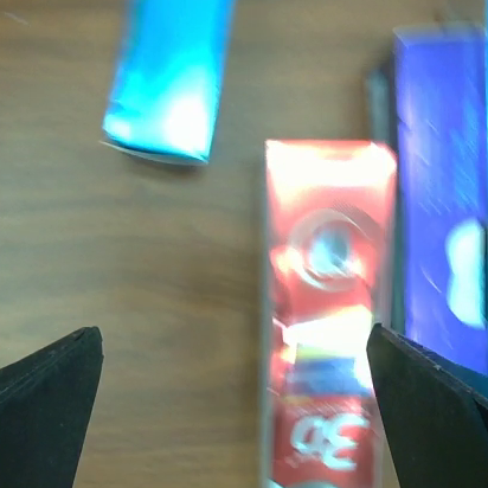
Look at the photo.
Pulling the purple box at (440, 63) toward the side edge of the photo it's farthest from: right or left?
left
Is the horizontal gap from the toothpaste box at (329, 190) to the right edge bigger than half the image width?
no
